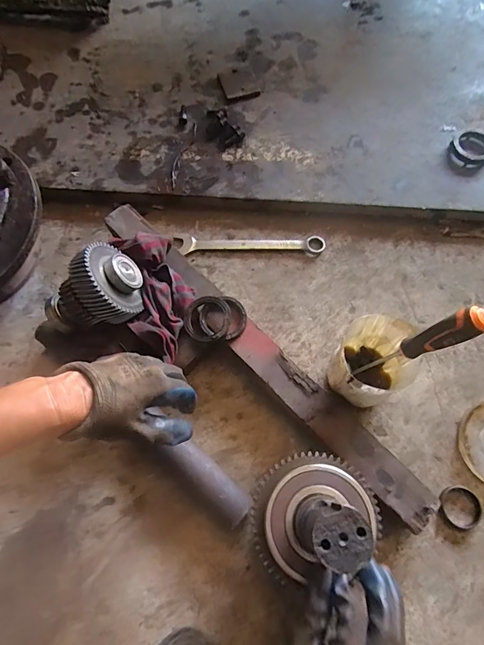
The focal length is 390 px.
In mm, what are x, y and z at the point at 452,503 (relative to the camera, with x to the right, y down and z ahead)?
(272, 233, 507)

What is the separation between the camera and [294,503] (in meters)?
0.390

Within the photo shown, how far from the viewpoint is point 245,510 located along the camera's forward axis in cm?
47.7

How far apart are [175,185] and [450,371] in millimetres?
532

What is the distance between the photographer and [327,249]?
2.141 feet

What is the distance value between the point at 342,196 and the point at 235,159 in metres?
0.199

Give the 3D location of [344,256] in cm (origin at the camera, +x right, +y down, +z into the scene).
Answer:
(16.9, -10.9, 64.9)

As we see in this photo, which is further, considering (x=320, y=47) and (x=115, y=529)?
(x=320, y=47)

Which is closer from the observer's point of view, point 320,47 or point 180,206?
point 180,206

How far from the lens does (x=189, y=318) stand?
0.558 m

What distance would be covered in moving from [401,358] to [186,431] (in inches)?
12.18

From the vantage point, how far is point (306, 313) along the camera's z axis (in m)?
0.616

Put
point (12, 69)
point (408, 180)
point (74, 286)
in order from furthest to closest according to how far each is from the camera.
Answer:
1. point (12, 69)
2. point (408, 180)
3. point (74, 286)

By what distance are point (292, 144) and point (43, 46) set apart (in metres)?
0.618

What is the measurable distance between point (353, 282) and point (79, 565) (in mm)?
555

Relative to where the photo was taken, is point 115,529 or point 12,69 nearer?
point 115,529

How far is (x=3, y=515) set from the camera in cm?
52.7

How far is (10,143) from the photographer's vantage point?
72.8cm

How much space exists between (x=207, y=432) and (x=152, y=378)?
22.2 cm

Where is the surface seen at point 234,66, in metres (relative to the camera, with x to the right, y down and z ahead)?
(-0.014, -0.503, 0.774)

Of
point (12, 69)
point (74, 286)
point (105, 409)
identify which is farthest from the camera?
point (12, 69)

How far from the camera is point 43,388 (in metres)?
0.324

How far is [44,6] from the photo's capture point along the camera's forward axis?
2.717ft
